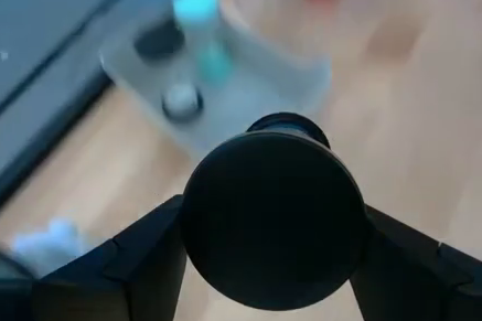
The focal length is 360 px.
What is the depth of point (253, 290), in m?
0.091
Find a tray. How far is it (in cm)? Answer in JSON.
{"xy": [276, 84], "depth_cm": 38.7}
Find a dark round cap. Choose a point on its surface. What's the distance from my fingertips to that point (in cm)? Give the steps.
Where the fingertips would meet: pixel (262, 211), depth ≈ 11.0 cm
Dark round cap: pixel (274, 223), depth ≈ 8.8 cm
Forward = object depth - fingertip depth = 8.8 - 11.0 = -2.2 cm
Right of the fingertips ≈ 0.1 cm
Down from the fingertips ≈ -0.1 cm
Straight-line distance = √(forward² + right² + down²) = √((-2.2)² + 0.1² + (-0.1)²) = 2.2 cm
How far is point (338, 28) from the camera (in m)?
0.432
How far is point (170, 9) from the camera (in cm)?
37.3
